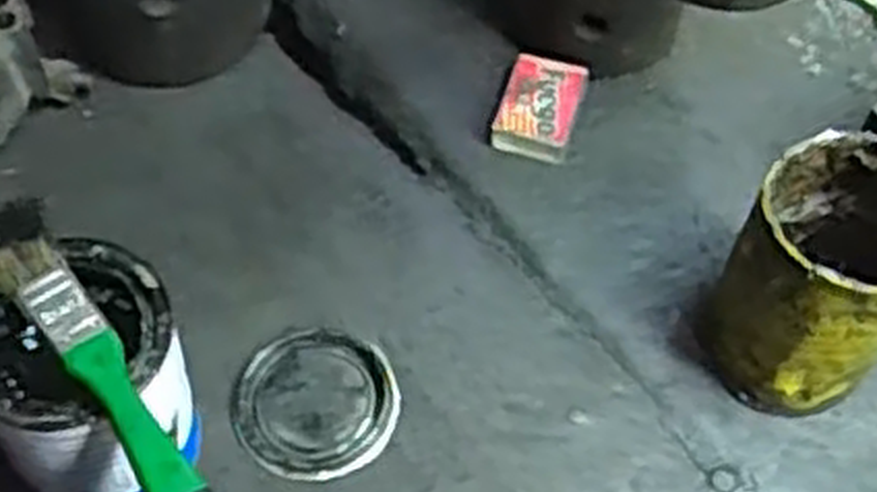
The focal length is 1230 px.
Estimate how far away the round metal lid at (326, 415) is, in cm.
56.9
